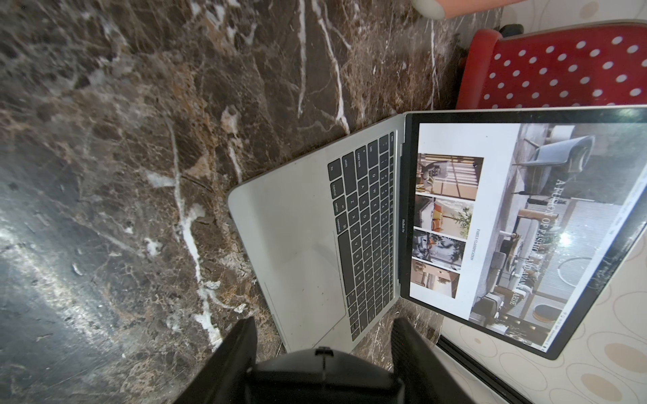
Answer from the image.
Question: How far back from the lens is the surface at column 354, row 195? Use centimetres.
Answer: About 24.4 centimetres.

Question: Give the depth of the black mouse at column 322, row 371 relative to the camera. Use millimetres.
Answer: 77 millimetres or so.

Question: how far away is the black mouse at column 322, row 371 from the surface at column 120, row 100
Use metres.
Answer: 0.151 metres or so.

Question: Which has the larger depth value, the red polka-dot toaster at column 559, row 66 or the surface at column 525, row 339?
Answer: Looks like the surface at column 525, row 339.

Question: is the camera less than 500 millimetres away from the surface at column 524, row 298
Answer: yes

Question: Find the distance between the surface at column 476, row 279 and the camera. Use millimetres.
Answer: Its depth is about 303 millimetres.

